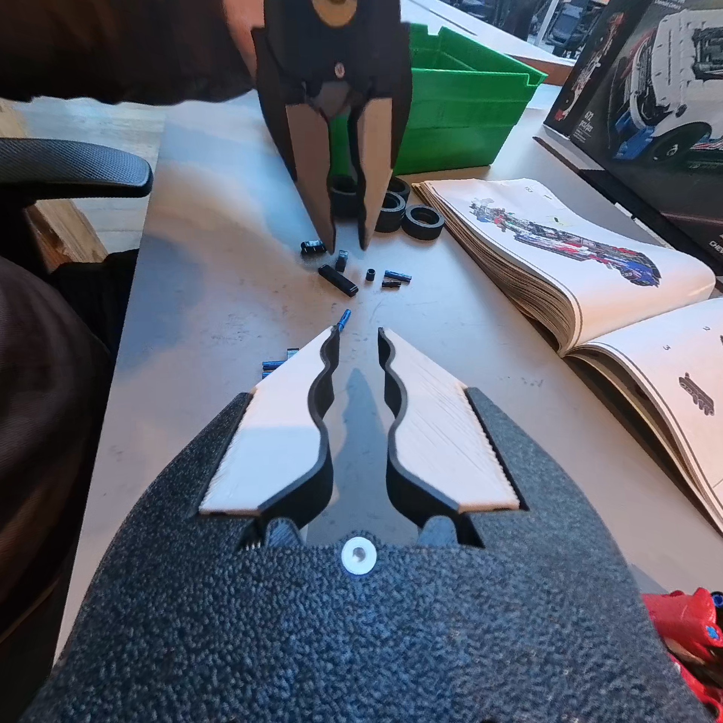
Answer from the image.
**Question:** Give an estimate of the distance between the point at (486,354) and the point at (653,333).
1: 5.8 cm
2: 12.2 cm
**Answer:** 2: 12.2 cm

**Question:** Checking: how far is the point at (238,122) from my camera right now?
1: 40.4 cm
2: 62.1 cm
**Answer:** 1: 40.4 cm

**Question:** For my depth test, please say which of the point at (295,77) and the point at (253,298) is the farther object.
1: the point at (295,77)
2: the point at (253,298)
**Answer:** 2: the point at (253,298)

